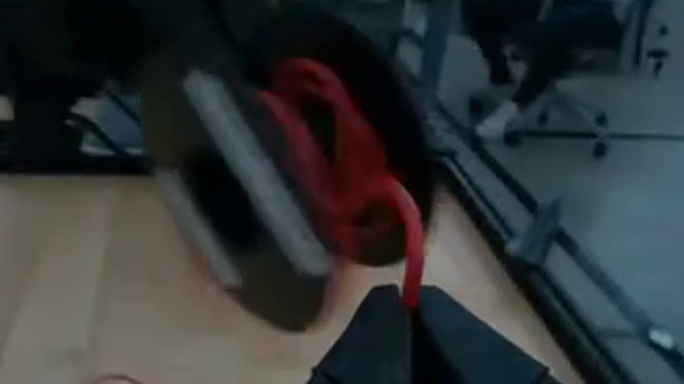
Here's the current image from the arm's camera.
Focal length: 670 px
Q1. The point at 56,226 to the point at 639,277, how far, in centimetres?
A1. 197.2

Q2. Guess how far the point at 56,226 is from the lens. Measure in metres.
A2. 0.509

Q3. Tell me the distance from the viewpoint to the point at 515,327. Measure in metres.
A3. 0.463

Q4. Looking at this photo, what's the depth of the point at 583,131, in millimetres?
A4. 3184

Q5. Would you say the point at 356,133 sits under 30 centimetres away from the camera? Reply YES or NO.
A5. YES

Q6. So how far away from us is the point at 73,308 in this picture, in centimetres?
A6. 42.5

